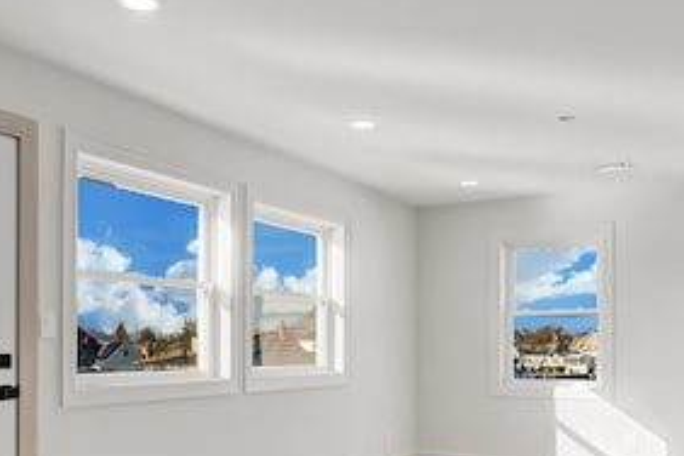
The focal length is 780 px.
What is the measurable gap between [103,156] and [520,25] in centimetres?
215

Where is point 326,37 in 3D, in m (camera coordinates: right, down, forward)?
(-0.06, -0.77, 3.40)

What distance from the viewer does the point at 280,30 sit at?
3341 mm

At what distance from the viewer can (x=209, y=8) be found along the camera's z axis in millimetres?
3169

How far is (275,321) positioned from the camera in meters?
5.58

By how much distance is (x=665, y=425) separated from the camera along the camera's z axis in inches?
232

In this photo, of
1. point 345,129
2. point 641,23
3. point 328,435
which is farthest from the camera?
point 328,435

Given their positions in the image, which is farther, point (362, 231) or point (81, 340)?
point (362, 231)

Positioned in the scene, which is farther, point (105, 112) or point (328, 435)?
point (328, 435)

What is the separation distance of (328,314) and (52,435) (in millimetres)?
2754

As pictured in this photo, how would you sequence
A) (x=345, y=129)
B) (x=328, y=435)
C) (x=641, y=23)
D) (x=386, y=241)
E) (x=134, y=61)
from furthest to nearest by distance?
1. (x=386, y=241)
2. (x=328, y=435)
3. (x=345, y=129)
4. (x=134, y=61)
5. (x=641, y=23)

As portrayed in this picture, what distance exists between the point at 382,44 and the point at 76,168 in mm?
1627

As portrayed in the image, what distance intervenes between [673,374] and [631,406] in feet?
1.34

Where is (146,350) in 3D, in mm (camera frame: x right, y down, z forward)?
(-1090, 699, 4401)

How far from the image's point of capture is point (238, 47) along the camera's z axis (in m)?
3.54

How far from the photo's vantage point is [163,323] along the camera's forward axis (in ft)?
14.9

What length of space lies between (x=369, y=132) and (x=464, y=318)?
8.79 ft

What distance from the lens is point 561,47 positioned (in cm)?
342

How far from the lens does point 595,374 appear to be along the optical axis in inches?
249

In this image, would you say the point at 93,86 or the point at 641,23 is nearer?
the point at 641,23

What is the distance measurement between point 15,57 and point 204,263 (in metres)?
1.61

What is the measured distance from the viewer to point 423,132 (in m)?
4.76

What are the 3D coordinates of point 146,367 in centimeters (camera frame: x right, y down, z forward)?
(-109, 79, 439)
